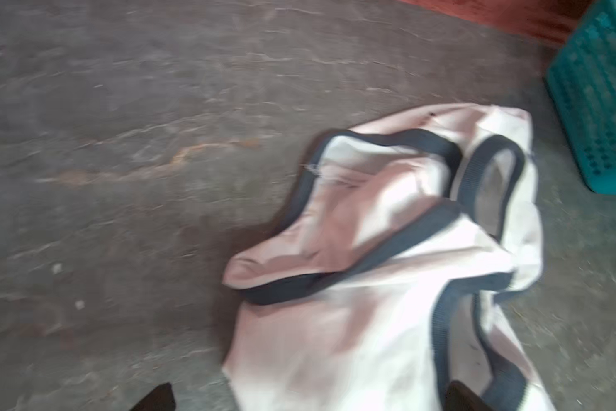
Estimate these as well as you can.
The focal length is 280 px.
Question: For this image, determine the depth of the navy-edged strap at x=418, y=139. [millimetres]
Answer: It's roughly 248 mm from the lens.

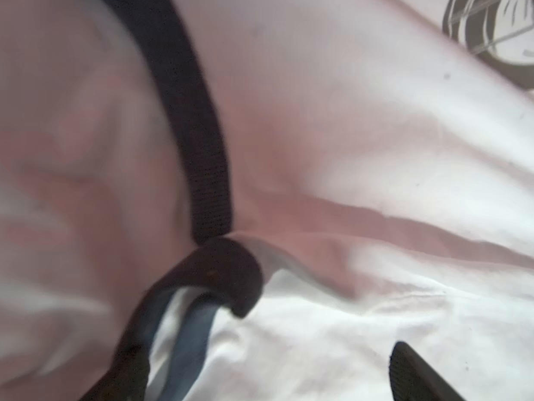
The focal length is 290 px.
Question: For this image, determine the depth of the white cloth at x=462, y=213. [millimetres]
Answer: It's roughly 144 mm from the lens.

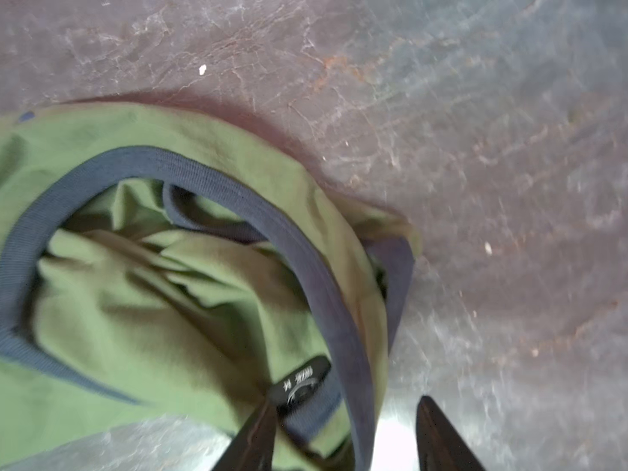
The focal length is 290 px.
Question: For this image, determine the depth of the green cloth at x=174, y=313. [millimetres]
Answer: It's roughly 160 mm from the lens.

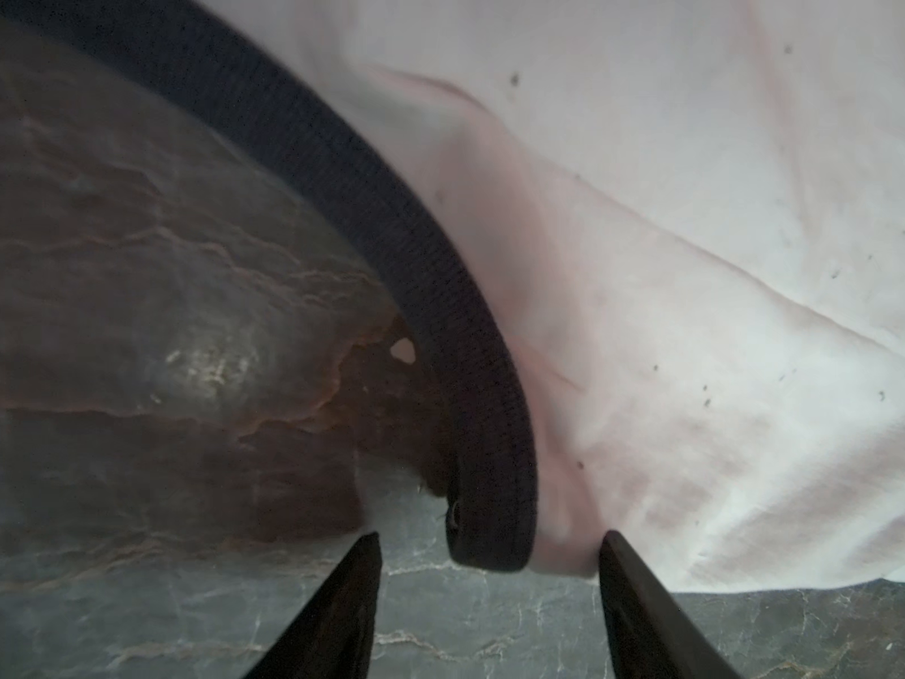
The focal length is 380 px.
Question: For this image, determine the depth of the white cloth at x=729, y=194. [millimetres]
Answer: It's roughly 98 mm from the lens.

